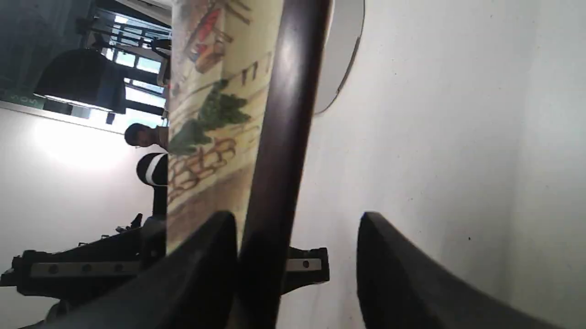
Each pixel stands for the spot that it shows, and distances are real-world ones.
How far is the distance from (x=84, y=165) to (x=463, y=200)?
4227 millimetres

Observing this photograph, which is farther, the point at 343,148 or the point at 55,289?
the point at 343,148

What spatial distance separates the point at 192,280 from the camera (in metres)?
0.077

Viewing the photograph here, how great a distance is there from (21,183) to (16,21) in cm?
215.2

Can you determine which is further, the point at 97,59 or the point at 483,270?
the point at 97,59

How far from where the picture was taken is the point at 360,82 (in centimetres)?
36.5

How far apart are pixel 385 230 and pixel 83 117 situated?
4493 millimetres

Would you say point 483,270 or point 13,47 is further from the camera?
point 13,47

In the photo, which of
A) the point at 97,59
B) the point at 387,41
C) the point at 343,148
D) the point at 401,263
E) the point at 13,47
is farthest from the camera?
the point at 13,47

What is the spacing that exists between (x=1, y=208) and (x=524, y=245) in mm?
4429

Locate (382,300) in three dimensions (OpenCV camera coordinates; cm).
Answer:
(1.9, 3.5, 9.3)

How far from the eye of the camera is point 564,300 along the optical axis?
152 millimetres

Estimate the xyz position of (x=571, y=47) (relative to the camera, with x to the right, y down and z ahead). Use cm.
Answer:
(11.3, -3.9, 17.0)

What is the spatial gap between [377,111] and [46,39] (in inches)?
215.56

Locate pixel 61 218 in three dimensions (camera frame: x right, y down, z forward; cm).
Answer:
(-208.7, 67.9, 371.8)

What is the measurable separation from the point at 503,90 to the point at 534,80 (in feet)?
0.058

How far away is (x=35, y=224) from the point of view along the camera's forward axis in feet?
12.025

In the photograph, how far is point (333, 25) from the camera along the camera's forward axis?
39.2cm

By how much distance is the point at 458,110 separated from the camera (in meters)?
0.229

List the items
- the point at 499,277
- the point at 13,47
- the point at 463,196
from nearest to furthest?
the point at 499,277 → the point at 463,196 → the point at 13,47

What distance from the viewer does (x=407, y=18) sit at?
0.307 metres

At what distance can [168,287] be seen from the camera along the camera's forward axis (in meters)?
0.074

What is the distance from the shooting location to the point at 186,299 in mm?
71
